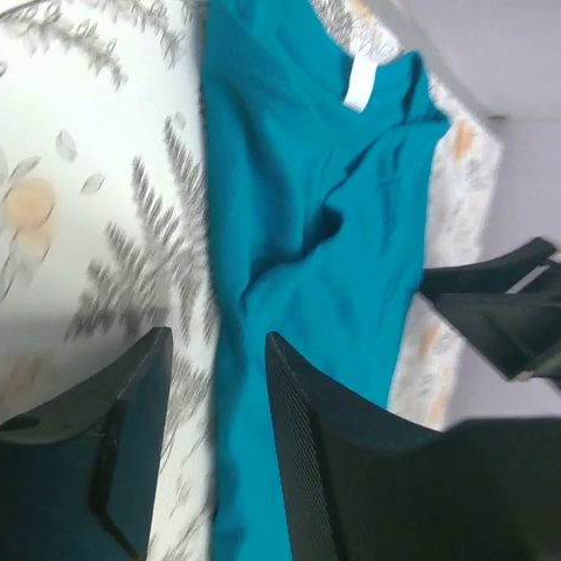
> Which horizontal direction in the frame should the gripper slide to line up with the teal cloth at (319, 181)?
Right.
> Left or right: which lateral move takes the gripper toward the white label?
Right.
